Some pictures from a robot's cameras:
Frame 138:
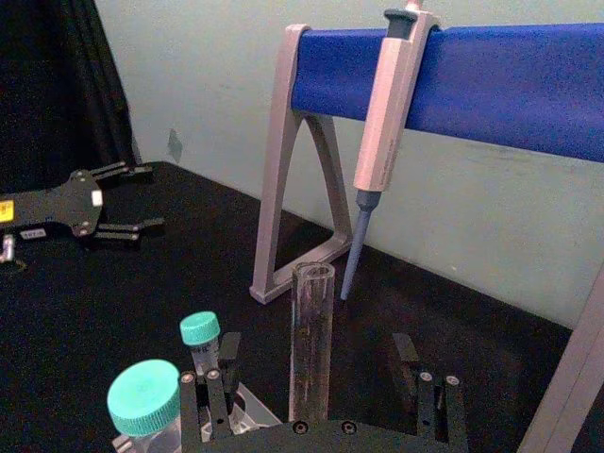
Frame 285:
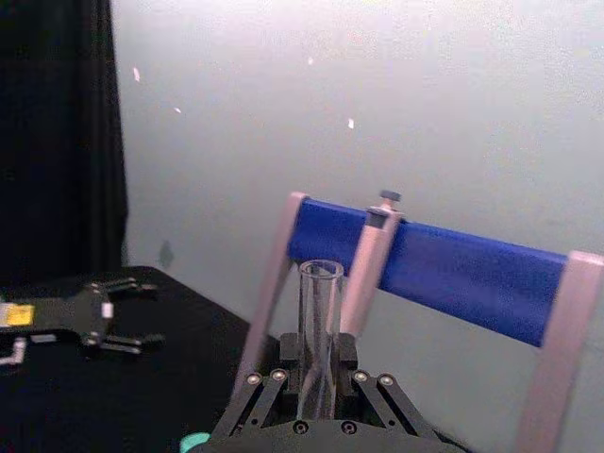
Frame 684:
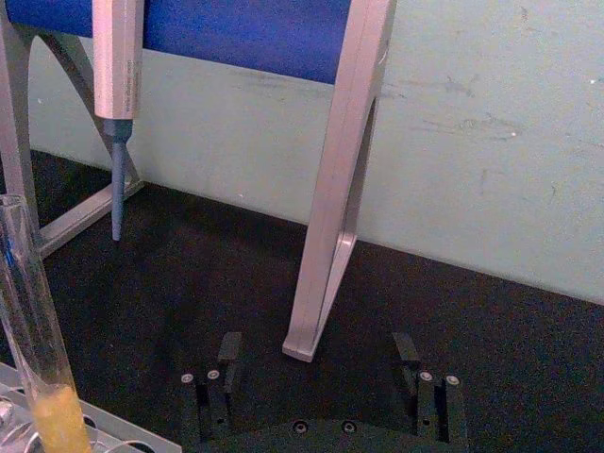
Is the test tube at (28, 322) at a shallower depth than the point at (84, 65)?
yep

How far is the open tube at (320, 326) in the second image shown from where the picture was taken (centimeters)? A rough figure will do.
14 centimeters

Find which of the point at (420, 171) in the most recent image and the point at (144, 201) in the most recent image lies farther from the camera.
the point at (144, 201) in the most recent image

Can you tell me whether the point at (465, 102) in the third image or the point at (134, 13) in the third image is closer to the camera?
the point at (134, 13) in the third image

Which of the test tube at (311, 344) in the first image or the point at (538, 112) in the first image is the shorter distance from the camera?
the test tube at (311, 344) in the first image

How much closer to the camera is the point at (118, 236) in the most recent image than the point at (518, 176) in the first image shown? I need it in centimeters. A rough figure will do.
5 centimeters

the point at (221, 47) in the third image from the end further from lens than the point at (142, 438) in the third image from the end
yep

